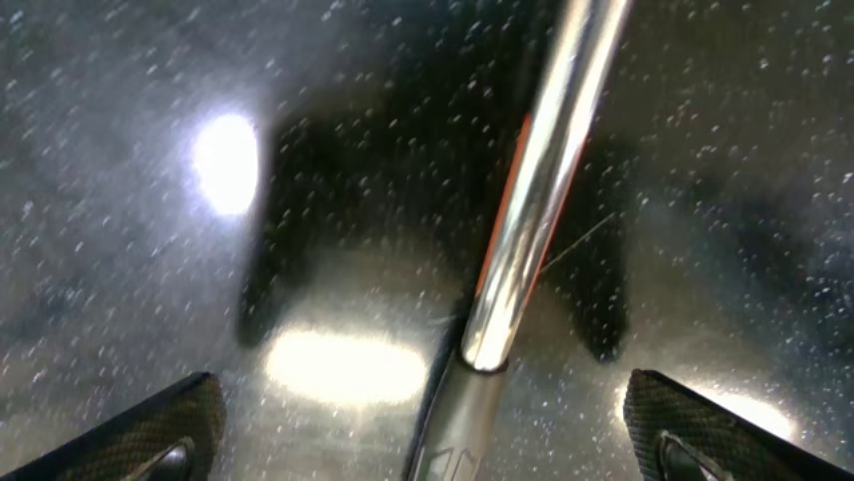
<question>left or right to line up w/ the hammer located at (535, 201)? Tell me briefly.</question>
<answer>right</answer>
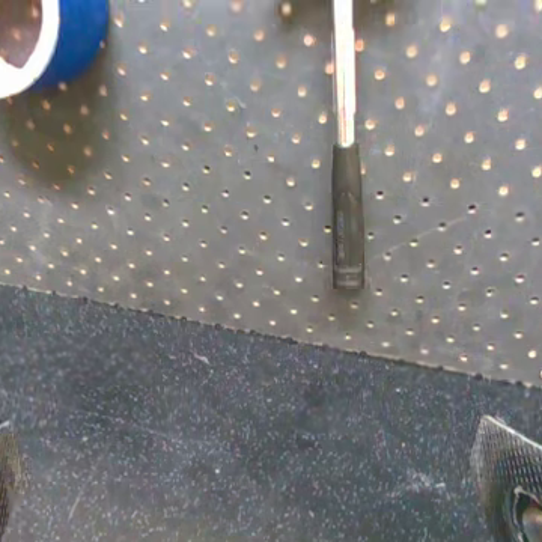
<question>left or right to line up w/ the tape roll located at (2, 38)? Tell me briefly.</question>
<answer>left</answer>
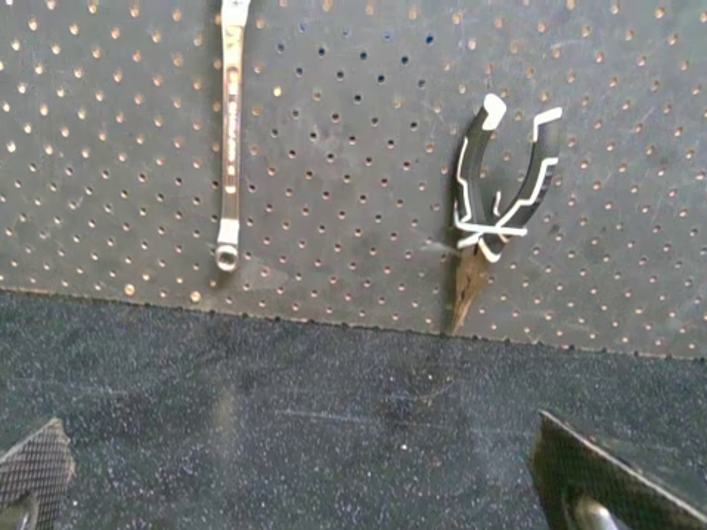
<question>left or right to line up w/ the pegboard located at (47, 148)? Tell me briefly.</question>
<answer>left</answer>
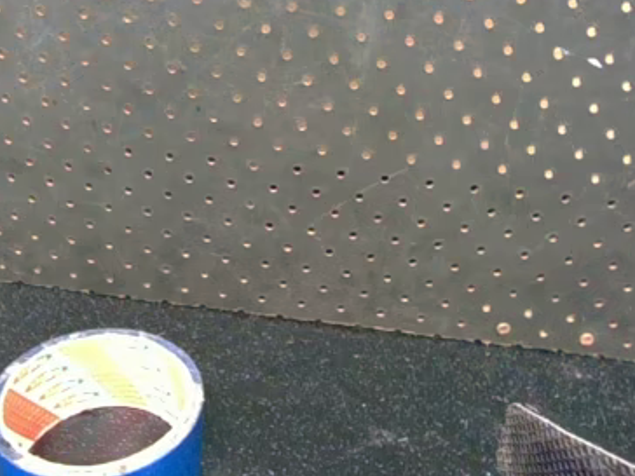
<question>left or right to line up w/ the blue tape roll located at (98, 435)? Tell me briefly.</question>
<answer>left</answer>
